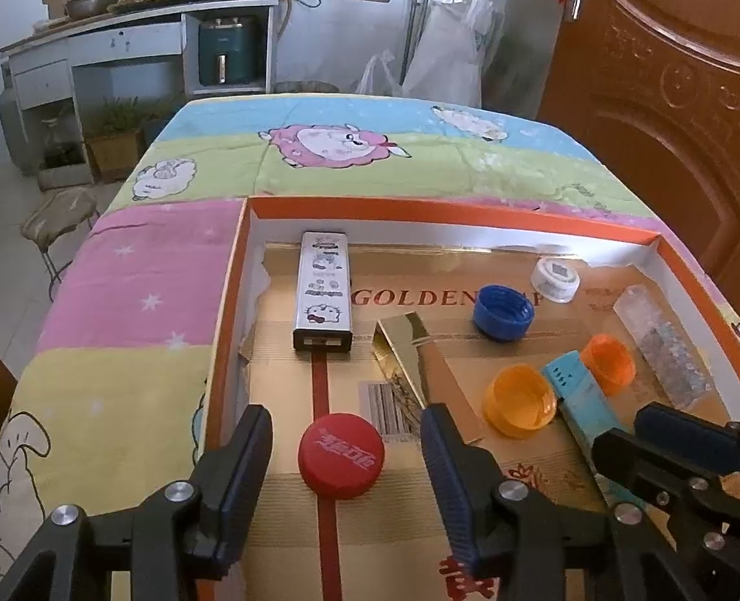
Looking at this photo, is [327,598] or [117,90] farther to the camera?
[117,90]

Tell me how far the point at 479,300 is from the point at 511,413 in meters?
0.06

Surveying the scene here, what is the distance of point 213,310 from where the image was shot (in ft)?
0.60

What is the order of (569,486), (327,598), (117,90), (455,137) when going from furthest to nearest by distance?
(117,90) → (455,137) → (569,486) → (327,598)

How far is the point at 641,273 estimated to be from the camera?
0.26 m

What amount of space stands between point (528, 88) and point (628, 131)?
0.76 meters

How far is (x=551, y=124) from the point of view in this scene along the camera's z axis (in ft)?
2.88

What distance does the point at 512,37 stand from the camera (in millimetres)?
1258

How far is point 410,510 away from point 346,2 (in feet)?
6.56

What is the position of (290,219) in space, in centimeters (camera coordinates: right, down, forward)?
(-4.3, -4.4, 21.3)

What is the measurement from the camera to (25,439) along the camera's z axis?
11.4 cm

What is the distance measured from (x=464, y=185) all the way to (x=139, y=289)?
0.25m

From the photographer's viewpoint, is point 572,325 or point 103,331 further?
point 572,325

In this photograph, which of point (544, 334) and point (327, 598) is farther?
point (544, 334)

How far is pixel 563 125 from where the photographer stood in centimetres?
82.9

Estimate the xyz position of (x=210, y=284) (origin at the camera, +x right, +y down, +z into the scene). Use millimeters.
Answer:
(-83, -9, 198)

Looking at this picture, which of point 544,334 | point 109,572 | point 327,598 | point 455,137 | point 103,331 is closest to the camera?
point 109,572

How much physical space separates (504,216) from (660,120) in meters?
0.63

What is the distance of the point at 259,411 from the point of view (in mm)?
110

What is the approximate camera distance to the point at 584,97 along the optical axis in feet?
2.42

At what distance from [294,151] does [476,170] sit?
0.533 ft

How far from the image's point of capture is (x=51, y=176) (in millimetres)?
1362

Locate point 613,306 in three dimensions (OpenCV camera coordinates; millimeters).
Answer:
(151, 3, 215)
